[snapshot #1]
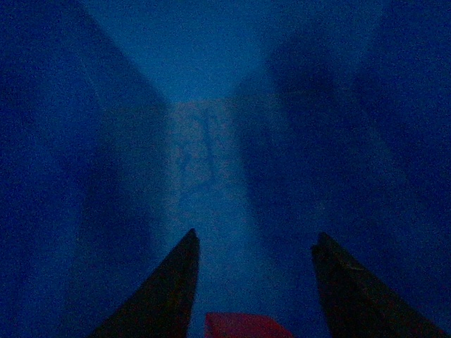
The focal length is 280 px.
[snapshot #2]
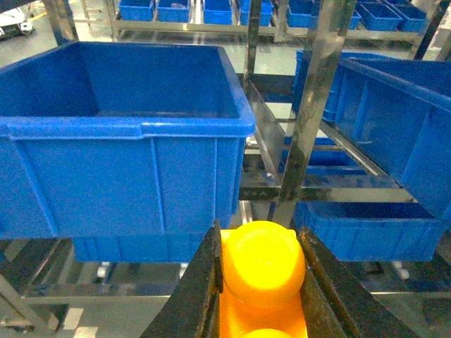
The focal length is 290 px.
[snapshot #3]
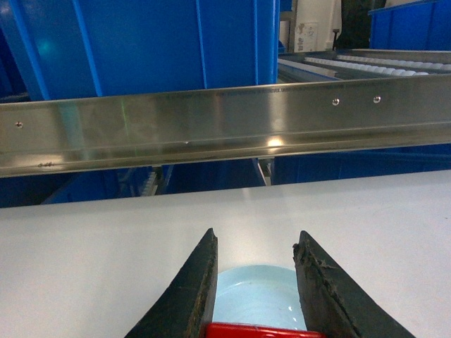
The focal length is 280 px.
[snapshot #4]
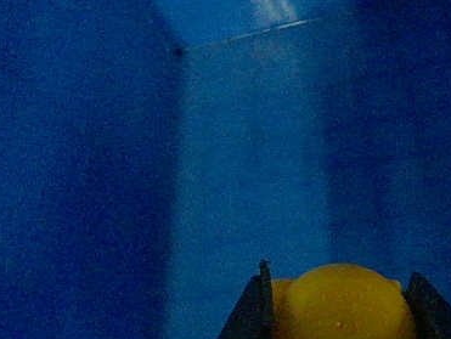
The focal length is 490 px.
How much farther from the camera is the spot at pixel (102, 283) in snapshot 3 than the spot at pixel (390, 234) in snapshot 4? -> 102 mm.
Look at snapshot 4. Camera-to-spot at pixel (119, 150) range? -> 274 mm.
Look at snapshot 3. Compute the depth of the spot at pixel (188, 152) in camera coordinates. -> 412 mm.
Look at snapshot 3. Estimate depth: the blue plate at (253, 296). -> 315 mm.
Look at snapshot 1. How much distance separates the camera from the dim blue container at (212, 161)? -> 284 mm.
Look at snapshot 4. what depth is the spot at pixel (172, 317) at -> 262 mm.
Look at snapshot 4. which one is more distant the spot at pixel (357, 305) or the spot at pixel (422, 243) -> The spot at pixel (422, 243).
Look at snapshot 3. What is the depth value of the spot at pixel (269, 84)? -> 377 mm.
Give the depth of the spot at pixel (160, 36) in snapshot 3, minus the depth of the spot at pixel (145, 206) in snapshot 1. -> 83 mm.
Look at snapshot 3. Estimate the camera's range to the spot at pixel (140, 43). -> 342 mm.
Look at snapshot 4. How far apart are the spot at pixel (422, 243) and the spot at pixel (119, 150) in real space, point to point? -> 166 mm.
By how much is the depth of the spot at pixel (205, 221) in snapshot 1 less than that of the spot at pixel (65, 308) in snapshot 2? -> 740 mm.
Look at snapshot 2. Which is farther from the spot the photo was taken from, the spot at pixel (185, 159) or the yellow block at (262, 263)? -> The spot at pixel (185, 159).
